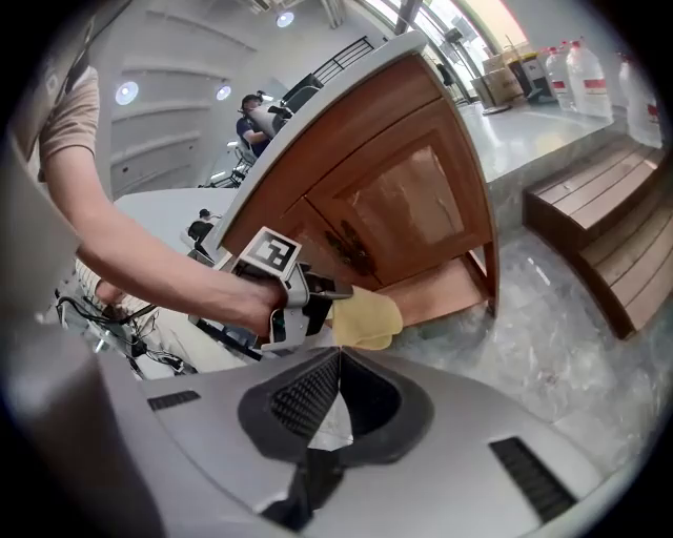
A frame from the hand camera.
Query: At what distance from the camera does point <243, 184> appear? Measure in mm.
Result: 246 mm
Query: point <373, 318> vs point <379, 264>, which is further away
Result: Point <379, 264>
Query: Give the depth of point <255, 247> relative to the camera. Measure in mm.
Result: 188 mm
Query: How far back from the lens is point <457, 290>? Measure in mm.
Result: 489 mm
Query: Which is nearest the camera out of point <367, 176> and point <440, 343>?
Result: Point <367, 176>
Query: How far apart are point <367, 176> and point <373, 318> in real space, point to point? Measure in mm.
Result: 248 mm
